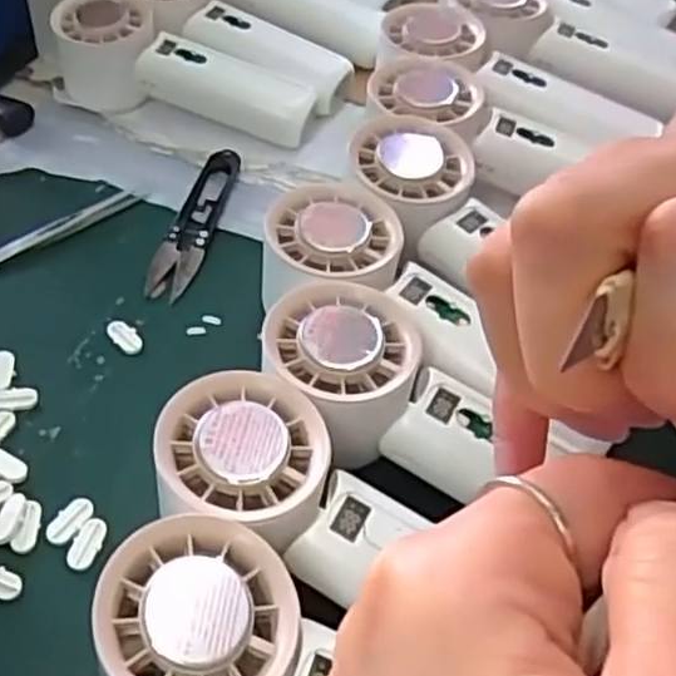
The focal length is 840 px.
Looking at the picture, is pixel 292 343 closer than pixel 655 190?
No

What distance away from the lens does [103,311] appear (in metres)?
0.380

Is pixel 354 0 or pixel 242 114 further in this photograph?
pixel 354 0

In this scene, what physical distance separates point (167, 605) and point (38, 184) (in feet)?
0.895

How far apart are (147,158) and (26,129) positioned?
7.7 centimetres

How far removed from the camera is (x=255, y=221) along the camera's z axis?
1.382 ft

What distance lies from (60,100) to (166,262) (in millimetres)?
147

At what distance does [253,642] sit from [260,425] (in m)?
0.070

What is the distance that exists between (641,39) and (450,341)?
28.3cm

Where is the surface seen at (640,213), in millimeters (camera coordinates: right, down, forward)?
(47, -20, 139)

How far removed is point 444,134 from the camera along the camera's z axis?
39.6cm

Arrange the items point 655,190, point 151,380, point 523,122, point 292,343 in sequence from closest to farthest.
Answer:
1. point 655,190
2. point 292,343
3. point 151,380
4. point 523,122

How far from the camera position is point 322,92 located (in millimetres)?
471

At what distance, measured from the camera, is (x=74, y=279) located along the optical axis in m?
0.392

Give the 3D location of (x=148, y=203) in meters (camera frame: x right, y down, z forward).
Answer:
(-0.102, -0.072, 0.430)

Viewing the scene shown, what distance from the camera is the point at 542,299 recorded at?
143 mm

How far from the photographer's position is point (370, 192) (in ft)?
1.225

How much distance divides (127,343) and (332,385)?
0.367 feet

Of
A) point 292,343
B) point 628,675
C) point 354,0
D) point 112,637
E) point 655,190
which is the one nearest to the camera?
point 628,675

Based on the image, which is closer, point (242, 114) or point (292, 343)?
point (292, 343)

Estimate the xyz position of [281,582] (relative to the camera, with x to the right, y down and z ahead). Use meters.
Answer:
(-0.018, 0.070, 0.252)

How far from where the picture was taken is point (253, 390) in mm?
296

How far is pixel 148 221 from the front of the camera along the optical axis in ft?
1.388
